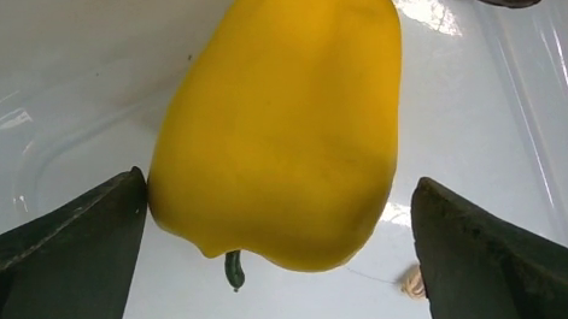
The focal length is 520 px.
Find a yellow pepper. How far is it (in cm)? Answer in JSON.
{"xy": [275, 152], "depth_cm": 13.7}
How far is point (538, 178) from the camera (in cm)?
22.5
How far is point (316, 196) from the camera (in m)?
0.137
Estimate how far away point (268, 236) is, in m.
0.137
